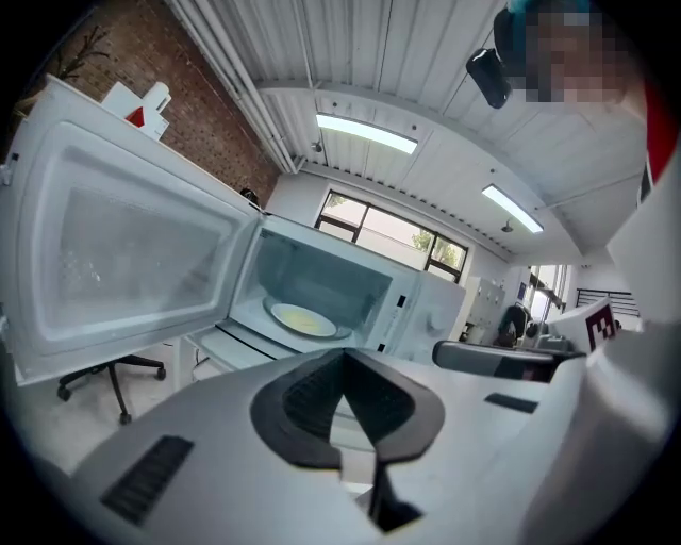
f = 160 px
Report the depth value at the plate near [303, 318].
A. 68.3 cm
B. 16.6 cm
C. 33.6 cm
C. 33.6 cm
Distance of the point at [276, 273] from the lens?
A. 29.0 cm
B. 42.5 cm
B. 42.5 cm
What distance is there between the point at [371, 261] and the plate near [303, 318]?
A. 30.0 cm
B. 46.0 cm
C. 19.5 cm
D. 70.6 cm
C. 19.5 cm
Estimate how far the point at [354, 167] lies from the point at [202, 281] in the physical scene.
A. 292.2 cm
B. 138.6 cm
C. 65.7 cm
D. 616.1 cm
A. 292.2 cm
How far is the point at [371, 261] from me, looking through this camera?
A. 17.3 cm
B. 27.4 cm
B. 27.4 cm
